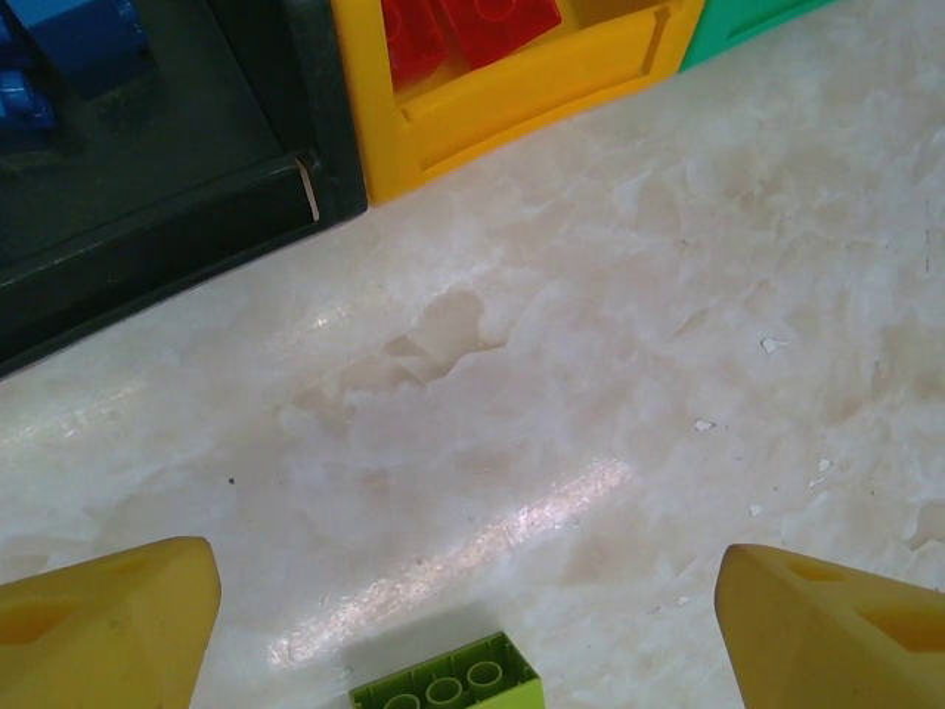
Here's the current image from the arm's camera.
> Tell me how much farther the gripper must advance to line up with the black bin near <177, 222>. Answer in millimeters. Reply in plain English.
Projected onto the approach axis, the distance from the fingertips to the black bin near <177, 222> comes to 72 millimeters.
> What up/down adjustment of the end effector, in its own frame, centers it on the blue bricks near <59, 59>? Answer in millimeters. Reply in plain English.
In the gripper frame, the vertical correction needed to align with the blue bricks near <59, 59> is 76 millimeters up.
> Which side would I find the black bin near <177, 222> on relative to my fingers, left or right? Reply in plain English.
In the photo, the black bin near <177, 222> is found to the left of the gripper.
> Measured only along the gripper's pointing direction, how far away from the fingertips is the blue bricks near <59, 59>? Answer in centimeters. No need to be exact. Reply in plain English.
Depth-wise, along the approach, the blue bricks near <59, 59> lies in front of the fingers by 9 centimeters.
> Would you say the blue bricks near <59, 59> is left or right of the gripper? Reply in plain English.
Horizontally, the blue bricks near <59, 59> is offset from the gripper to the left.
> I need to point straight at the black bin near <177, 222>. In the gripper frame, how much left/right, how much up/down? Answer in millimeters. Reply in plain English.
To center the black bin near <177, 222> on the tool axis, the gripper moves 71 millimeters left and 40 millimeters up.
